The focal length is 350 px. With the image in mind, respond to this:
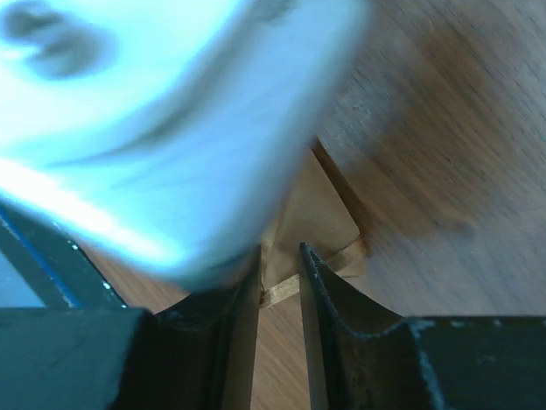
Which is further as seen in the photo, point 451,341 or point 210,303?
point 210,303

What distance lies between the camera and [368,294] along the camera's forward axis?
0.581ft

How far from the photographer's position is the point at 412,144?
14.0 cm

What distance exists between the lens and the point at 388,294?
172mm

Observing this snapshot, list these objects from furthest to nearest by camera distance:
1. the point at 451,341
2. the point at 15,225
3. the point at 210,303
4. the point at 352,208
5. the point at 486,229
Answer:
the point at 15,225 > the point at 352,208 > the point at 486,229 > the point at 210,303 > the point at 451,341

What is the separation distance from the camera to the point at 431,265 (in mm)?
155

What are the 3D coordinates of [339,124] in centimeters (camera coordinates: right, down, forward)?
(3.0, -3.5, 15.1)

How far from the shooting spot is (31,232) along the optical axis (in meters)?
0.313

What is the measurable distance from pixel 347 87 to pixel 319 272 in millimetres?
81

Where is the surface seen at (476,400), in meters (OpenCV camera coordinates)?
(0.017, 0.017, 0.028)

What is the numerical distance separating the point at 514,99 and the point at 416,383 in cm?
12.4

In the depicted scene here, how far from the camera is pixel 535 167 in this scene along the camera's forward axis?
123 millimetres

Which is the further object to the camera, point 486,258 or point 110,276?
point 110,276

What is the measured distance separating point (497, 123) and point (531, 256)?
0.056 meters

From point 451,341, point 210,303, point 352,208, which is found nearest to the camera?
point 451,341

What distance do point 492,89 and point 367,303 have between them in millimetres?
94

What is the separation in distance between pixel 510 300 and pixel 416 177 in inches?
2.67

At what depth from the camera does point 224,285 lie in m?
0.099

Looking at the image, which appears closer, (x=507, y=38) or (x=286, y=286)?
(x=507, y=38)

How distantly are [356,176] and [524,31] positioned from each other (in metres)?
0.078

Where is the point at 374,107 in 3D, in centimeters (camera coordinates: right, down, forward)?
(4.2, -4.0, 14.2)

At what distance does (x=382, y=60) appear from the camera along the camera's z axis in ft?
0.440

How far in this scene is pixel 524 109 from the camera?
4.67 inches
